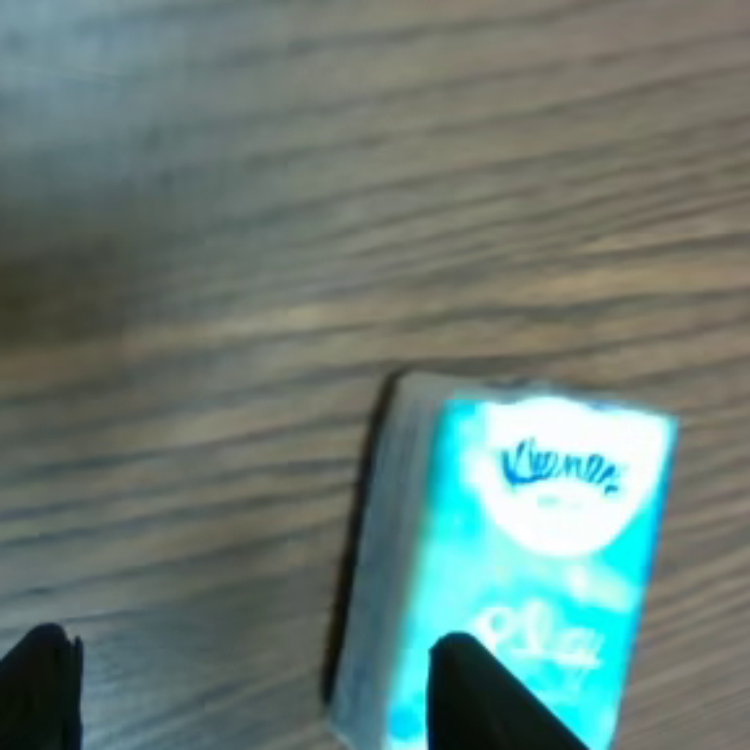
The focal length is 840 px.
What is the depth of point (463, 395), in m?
0.145
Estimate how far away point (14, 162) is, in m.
0.138
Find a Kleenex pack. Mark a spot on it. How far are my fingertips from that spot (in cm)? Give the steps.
Where the fingertips would meet: pixel (278, 674), depth ≈ 9.5 cm
Kleenex pack: pixel (515, 471), depth ≈ 14.4 cm
Forward = object depth - fingertip depth = 14.4 - 9.5 = 4.9 cm
Right of the fingertips ≈ 4.0 cm
Down from the fingertips ≈ -1.7 cm
Distance = √(forward² + right² + down²) = √(4.9² + 4.0² + (-1.7)²) = 6.5 cm
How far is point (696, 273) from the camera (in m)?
0.183
